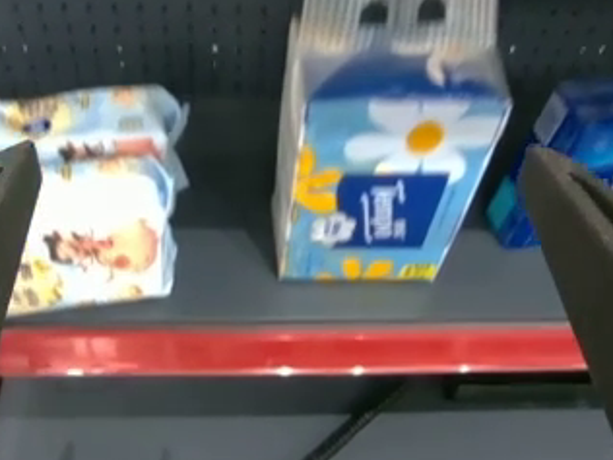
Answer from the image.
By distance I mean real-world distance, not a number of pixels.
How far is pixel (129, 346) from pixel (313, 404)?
Around 18 inches
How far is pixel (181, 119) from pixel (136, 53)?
Around 6 inches
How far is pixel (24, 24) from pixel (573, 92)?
Around 19 inches
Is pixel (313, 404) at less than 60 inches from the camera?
Yep
